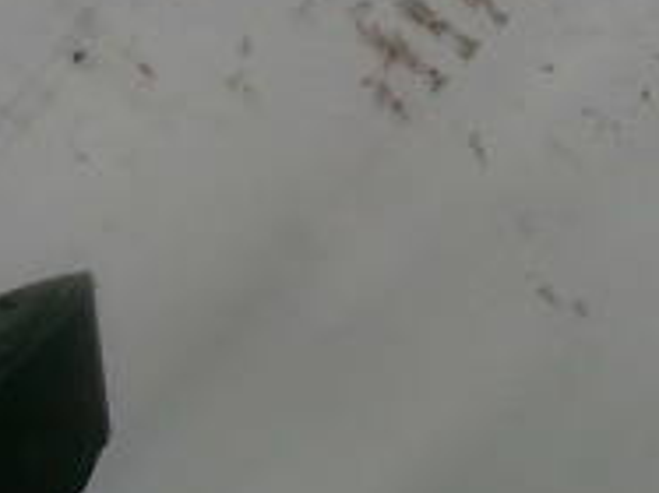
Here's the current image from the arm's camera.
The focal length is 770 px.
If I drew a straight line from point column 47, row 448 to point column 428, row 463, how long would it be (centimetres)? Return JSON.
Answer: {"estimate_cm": 15.2}
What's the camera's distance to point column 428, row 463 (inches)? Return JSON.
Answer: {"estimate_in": 8.5}
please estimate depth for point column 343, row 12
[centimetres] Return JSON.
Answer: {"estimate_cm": 19.3}
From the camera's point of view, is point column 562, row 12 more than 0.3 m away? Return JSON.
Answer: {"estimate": false}
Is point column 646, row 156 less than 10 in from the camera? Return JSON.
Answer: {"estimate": true}
